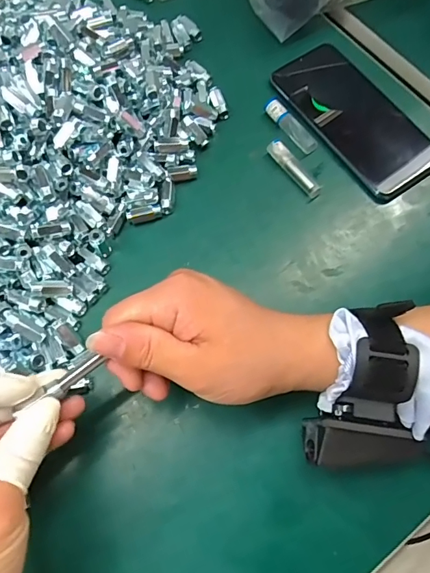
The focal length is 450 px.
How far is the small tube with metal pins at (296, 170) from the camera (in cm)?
36.7
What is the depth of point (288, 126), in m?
0.373
